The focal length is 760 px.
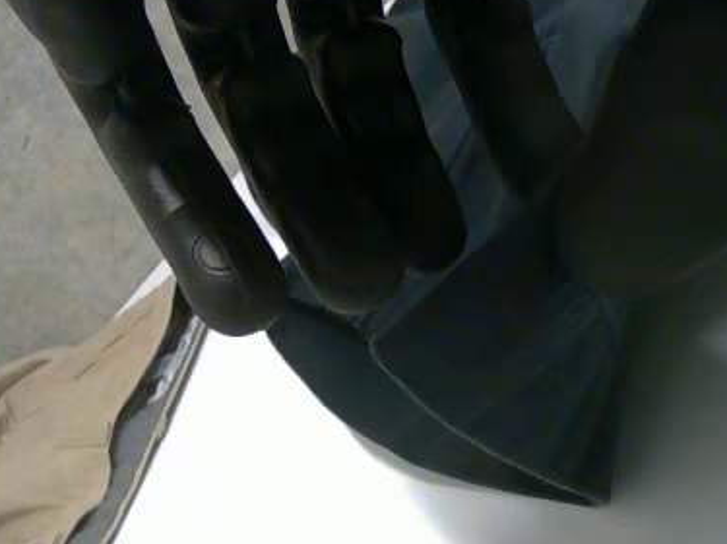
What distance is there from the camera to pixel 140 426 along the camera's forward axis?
444mm

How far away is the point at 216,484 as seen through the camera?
35.2 centimetres

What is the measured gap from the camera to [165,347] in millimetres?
494

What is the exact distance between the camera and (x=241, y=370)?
1.356 feet

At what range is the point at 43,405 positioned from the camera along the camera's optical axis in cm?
61.3

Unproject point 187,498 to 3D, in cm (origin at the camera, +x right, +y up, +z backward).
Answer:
(-8.3, -10.8, -36.4)

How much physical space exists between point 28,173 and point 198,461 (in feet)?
1.387

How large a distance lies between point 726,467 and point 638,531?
0.025 metres

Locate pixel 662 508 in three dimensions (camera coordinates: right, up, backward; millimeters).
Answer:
(69, -55, -166)

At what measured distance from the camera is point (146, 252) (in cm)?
74.8

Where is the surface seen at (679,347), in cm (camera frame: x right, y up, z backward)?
(8.1, -1.9, -18.8)

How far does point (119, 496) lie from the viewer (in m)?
0.413

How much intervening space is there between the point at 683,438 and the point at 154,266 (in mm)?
645

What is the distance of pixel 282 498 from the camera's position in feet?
0.994

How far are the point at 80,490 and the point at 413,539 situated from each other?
10.83 inches

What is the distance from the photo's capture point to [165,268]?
0.722 m

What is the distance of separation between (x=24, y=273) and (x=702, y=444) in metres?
0.671
